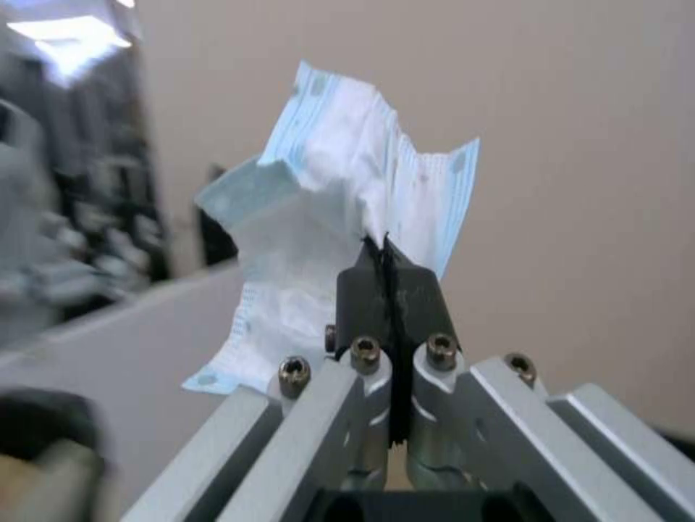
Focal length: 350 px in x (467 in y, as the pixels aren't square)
[INFO] 3D dist the surface at x=511, y=171 to the surface at x=651, y=402: 50.1 cm.
[INFO] distance camera to the surface at x=577, y=170: 79.7 cm.
[INFO] the surface at x=511, y=171 z distance from camera: 87.5 cm.
[INFO] the surface at x=512, y=73 camera distance: 83.6 cm.
[INFO] estimated 3D distance, the surface at x=633, y=380 to the surface at x=577, y=170: 38.6 cm.
[INFO] camera-to-surface at x=655, y=190 distance: 72.8 cm.
[INFO] the surface at x=633, y=380 camera distance: 80.4 cm.
[INFO] point-to-point distance the surface at x=512, y=73–the surface at x=655, y=190: 35.1 cm.
